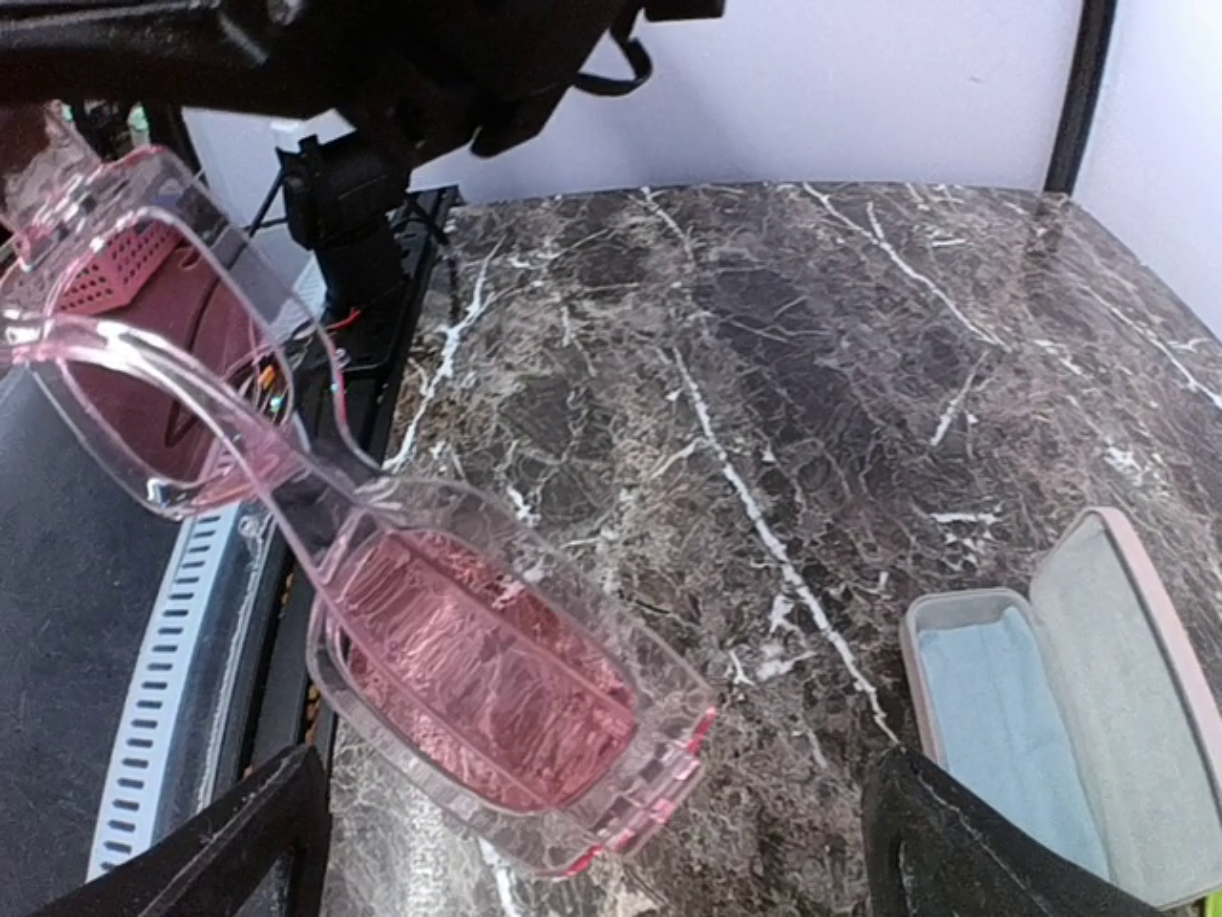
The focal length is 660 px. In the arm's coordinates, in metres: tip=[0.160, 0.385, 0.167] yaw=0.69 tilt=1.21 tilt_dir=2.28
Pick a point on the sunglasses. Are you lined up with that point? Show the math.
Sunglasses: at (480, 669)
Where the gripper would land, going straight down: (595, 792)
Gap right in the image ≈ -0.015 m
Gap up in the image ≈ 0.011 m
Image right, in the arm's axes = (cos(yaw), sin(yaw)) = (cos(0.69), sin(0.69)) = (0.771, 0.637)
Image up, in the arm's axes = (-sin(yaw), cos(yaw)) = (-0.637, 0.771)
Move = gap right × image right + gap up × image up = -0.015 × (0.771, 0.637) + 0.011 × (-0.637, 0.771) = (-0.019, -0.001) m
Target = tip + move = (0.160, 0.385) + (-0.019, -0.001) = (0.141, 0.384) m
Distance to move = √((-0.019)² + (-0.001)²) = 0.019 m
Lined up (within 0.02 m)? 0.019 < 0.02, so yes
